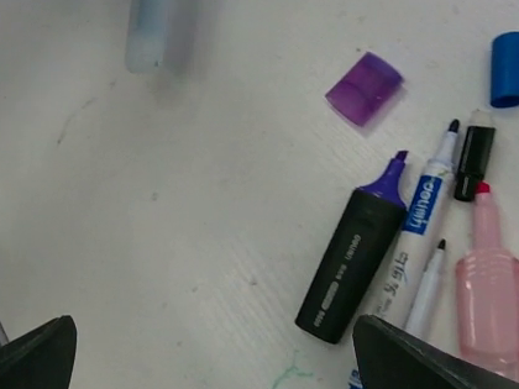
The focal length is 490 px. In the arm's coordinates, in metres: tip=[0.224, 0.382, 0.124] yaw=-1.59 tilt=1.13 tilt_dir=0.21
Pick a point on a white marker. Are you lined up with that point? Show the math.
White marker: at (415, 245)
Where the gripper would land if lowered vertically: (304, 320)
Gap right in the image ≈ 0.053 m
Gap up in the image ≈ 0.033 m
Image right, in the arm's axes = (cos(yaw), sin(yaw)) = (cos(-1.59), sin(-1.59)) = (-0.019, -1.000)
Image up, in the arm's axes = (-sin(yaw), cos(yaw)) = (1.000, -0.019)
Move = gap right · image right + gap up · image up = 0.053 · (-0.019, -1.000) + 0.033 · (1.000, -0.019) = (0.032, -0.054) m
New position = tip + move = (0.224, 0.382) + (0.032, -0.054) = (0.256, 0.328) m
Length of the move = √(0.032² + (-0.054)²) = 0.063 m
Lined up (within 0.02 m)? 0.063 ≥ 0.02, so no
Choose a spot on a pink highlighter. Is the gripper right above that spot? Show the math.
Pink highlighter: at (489, 276)
Where the gripper would land if lowered vertically: (304, 320)
Gap right in the image ≈ 0.082 m
Gap up in the image ≈ 0.018 m
Image right, in the arm's axes = (cos(yaw), sin(yaw)) = (cos(-1.59), sin(-1.59)) = (-0.019, -1.000)
Image up, in the arm's axes = (-sin(yaw), cos(yaw)) = (1.000, -0.019)
Move = gap right · image right + gap up · image up = 0.082 · (-0.019, -1.000) + 0.018 · (1.000, -0.019) = (0.016, -0.082) m
New position = tip + move = (0.224, 0.382) + (0.016, -0.082) = (0.240, 0.300) m
Length of the move = √(0.016² + (-0.082)²) = 0.084 m
Lined up (within 0.02 m)? 0.084 ≥ 0.02, so no
